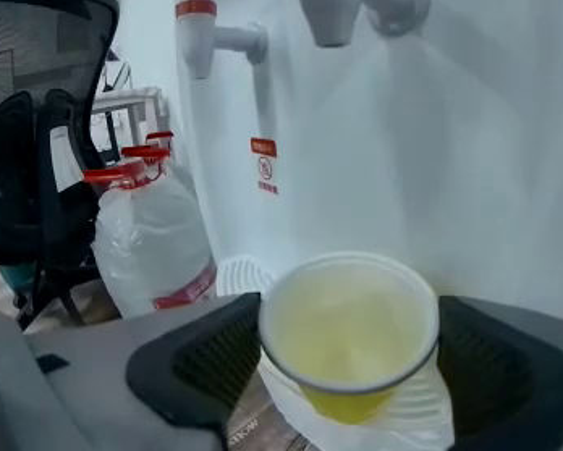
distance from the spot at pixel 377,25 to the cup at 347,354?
~131 mm
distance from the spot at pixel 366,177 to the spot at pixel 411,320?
~66 mm
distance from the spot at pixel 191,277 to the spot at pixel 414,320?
~500 mm
